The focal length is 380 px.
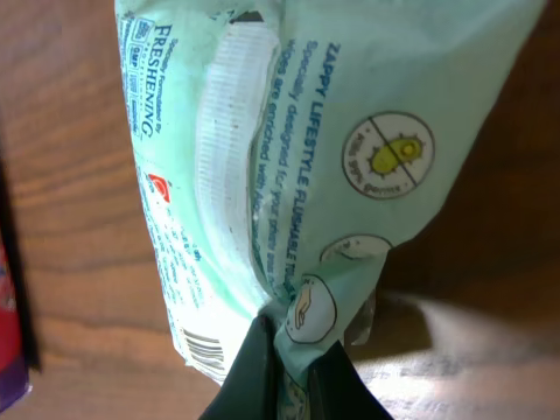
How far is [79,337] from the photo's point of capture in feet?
0.562

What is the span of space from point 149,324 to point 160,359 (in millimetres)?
15

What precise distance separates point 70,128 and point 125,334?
0.276 ft

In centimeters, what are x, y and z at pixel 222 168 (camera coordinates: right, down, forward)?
(-1.1, -0.8, 7.2)

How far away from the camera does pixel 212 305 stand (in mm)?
86

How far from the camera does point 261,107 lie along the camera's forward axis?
65mm

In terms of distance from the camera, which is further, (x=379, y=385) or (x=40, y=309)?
(x=40, y=309)

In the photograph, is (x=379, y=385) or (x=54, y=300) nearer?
(x=379, y=385)

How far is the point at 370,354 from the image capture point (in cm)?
11.0

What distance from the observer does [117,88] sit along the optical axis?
125 mm

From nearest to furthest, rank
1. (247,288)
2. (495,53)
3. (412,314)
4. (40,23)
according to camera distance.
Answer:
1. (495,53)
2. (247,288)
3. (412,314)
4. (40,23)

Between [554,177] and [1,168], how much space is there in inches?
7.87

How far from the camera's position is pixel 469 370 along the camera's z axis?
0.099 meters

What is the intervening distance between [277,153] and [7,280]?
0.171m

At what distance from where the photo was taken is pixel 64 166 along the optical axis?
146 millimetres

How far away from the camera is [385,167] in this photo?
2.46 inches

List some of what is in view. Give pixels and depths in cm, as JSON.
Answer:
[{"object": "small barcode", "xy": [201, 347], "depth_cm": 9.4}]

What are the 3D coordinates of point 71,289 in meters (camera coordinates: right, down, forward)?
(-0.091, 0.035, 0.165)
